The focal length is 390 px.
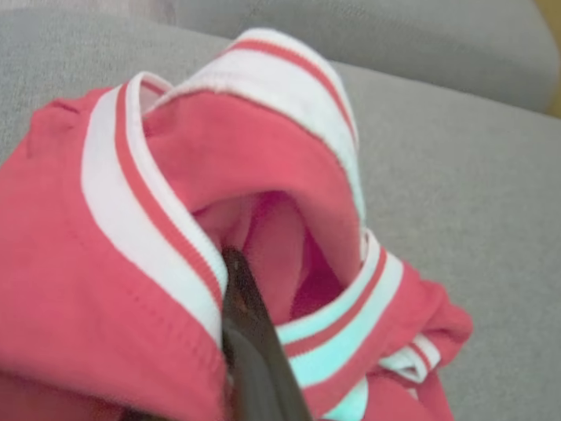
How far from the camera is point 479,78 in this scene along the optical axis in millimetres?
664

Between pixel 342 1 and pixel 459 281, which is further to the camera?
pixel 342 1

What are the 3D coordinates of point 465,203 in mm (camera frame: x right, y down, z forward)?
(155, -6, 364)

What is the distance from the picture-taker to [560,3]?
0.710 metres

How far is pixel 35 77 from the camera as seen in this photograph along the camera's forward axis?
25.4cm

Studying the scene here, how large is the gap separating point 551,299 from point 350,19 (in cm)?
38.1

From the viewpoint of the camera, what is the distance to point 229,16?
1.576ft

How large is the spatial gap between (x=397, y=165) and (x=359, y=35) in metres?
0.278

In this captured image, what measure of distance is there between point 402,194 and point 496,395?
0.497ft

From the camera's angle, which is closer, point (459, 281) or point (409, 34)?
point (459, 281)

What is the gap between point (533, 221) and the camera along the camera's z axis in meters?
0.402

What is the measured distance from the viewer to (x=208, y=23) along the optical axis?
1.631 ft

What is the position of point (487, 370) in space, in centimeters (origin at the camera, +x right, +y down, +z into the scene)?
(14.2, 11.1, 30.2)

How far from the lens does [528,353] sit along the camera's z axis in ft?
1.087

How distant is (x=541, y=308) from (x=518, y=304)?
0.028m

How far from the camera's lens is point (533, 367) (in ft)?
1.070

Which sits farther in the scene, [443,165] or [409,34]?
[409,34]

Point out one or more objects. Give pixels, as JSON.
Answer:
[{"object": "fabric", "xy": [41, 270]}]
